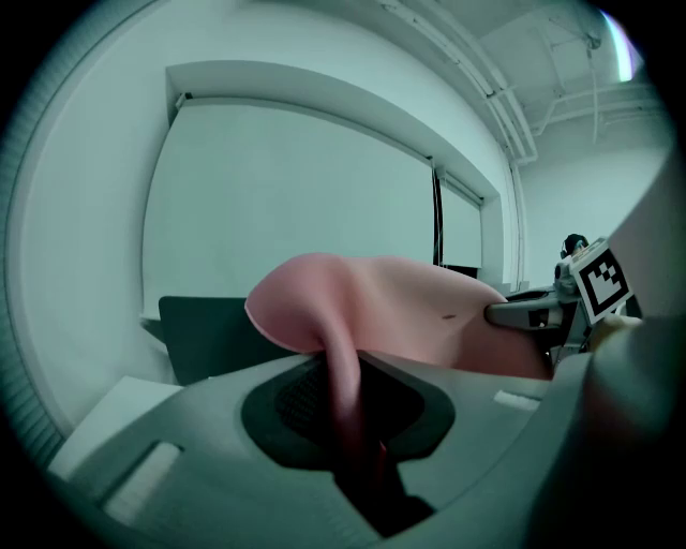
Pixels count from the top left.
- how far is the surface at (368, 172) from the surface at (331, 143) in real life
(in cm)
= 19.6
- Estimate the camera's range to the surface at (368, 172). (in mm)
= 635
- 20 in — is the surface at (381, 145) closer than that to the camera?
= no
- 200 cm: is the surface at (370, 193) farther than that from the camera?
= no
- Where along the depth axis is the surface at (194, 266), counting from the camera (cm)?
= 41.0
